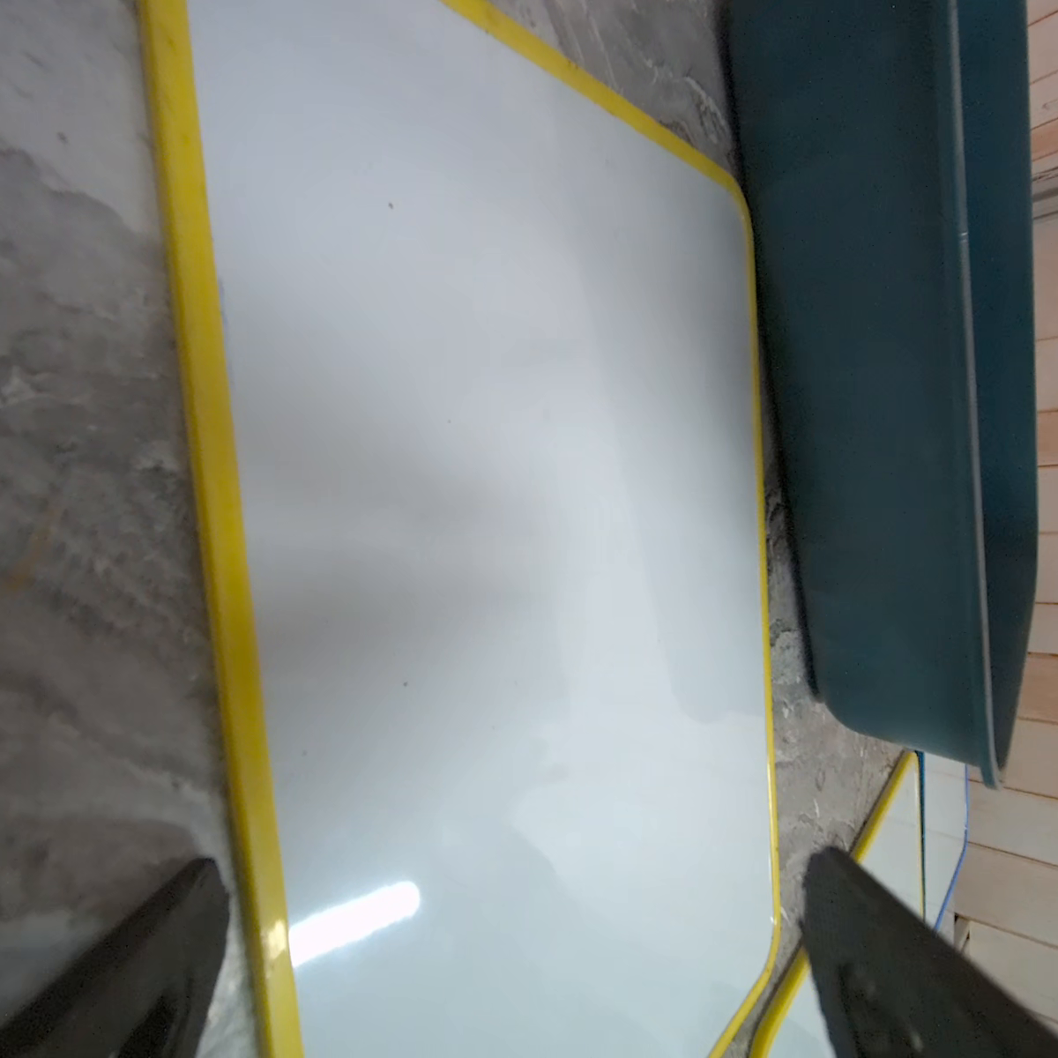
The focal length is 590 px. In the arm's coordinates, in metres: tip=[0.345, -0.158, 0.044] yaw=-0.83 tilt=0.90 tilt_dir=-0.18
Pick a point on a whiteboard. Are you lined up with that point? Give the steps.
Whiteboard: at (485, 258)
Where the gripper would land if it went straight down: (393, 811)
Offset right in the image ≈ 0.023 m
Offset up in the image ≈ 0.112 m
Image right, in the arm's axes = (cos(yaw), sin(yaw)) = (cos(-0.83), sin(-0.83)) = (0.675, -0.738)
Image up, in the arm's axes = (-sin(yaw), cos(yaw)) = (0.738, 0.675)
Move = offset right · image right + offset up · image up = 0.023 · (0.675, -0.738) + 0.112 · (0.738, 0.675) = (0.098, 0.059) m
New position = tip + move = (0.345, -0.158) + (0.098, 0.059) = (0.443, -0.099) m
Length of the move = √(0.098² + 0.059²) = 0.114 m
Lined up (within 0.02 m)? 0.114 ≥ 0.02, so no
